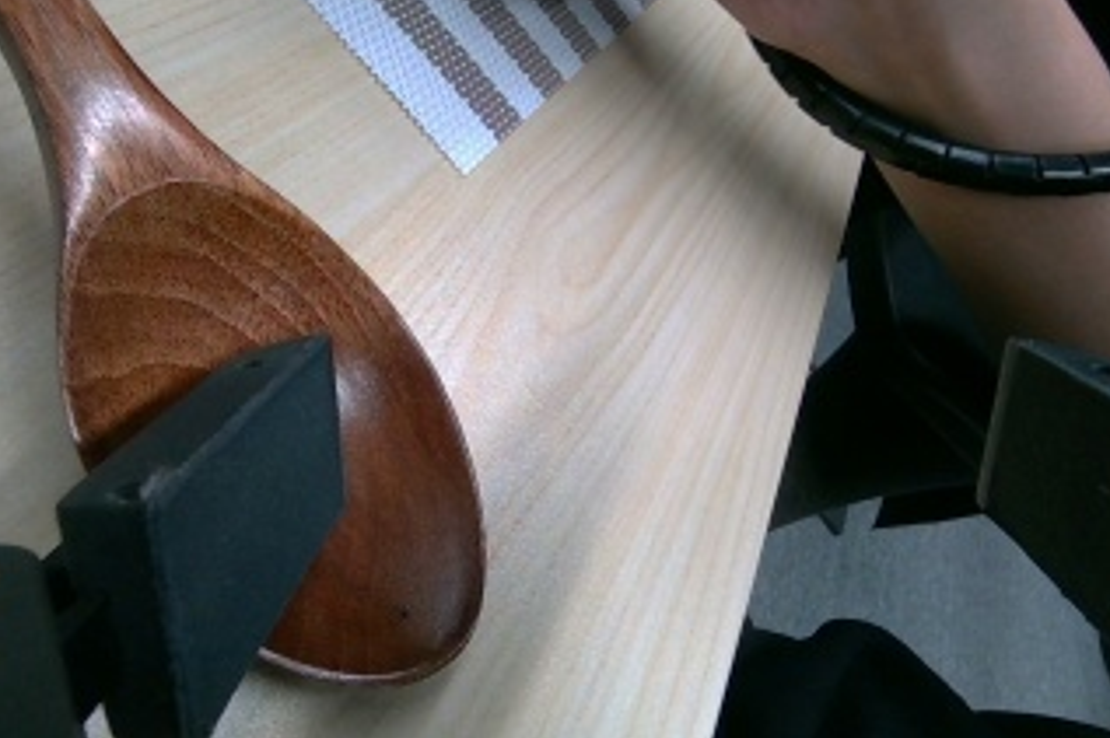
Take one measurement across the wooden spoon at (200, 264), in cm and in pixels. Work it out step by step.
True span ≈ 3.0 cm
Edges: (63, 393), (276, 195)
Span in pixels = √((276 − 63)² + (393 − 195)²) = 291 px
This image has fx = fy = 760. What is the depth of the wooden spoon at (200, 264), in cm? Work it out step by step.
Distance = focal length × true span ÷ span in pixels = 760 × 3.0 ÷ 291 = 7.8 cm
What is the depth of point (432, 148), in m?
0.141
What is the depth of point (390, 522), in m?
0.089
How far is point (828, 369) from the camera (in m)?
0.389
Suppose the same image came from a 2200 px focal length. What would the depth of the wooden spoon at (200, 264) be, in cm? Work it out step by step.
Distance = focal length × true span ÷ span in pixels = 2200 × 3.0 ÷ 291 = 22.7 cm
